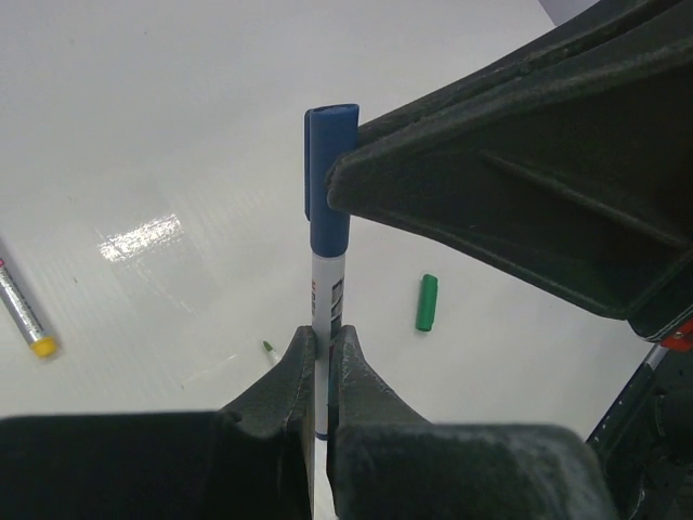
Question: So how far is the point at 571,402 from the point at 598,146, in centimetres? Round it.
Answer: around 33 centimetres

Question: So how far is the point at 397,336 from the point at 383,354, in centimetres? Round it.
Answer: around 2 centimetres

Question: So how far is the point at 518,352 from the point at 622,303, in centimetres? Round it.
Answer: around 26 centimetres

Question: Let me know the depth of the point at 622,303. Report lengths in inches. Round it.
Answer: around 4 inches

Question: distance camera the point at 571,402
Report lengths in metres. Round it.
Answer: around 0.35 metres

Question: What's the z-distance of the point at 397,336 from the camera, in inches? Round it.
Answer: around 12 inches

